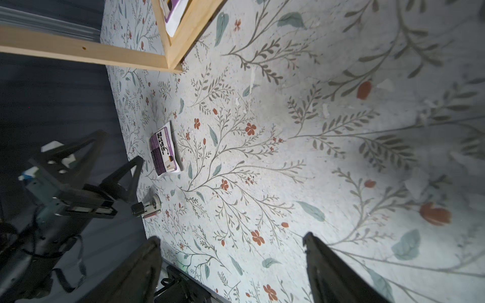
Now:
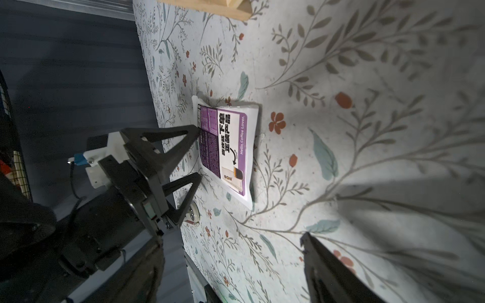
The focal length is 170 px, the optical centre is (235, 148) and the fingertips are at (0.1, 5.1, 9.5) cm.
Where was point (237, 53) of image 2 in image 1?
[177, 88]
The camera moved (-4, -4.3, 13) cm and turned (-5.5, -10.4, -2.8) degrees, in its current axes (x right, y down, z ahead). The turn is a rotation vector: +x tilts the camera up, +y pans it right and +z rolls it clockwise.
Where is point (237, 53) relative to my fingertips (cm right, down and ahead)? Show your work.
Same point in image 1: (177, 88)
Lens distortion: small
Corrected for the turn = (177, 88) rotated by (5.5, 10.4, 2.8) degrees = (212, 70)
Shift in x = 212 − 237 = -25 px
Pixels from centre = 212 − 235 = -23 px
Depth = (focal length × move right − pixels from centre × move ahead) / shift = (170 × (-4) − (-23) × 13) / (-25) = (-680 − (-299)) / (-25) = -381 / (-25) = 15.2 cm
Right of the camera ≈ 0.2 cm
Down from the camera ≈ -7.9 cm
From the fingertips = (right, down, depth) − fingertips = (0.2, -7.9, 15.2) − (0.1, 5.1, 9.5) = (0.1, -13.0, 5.7) cm
Between the fingers? no
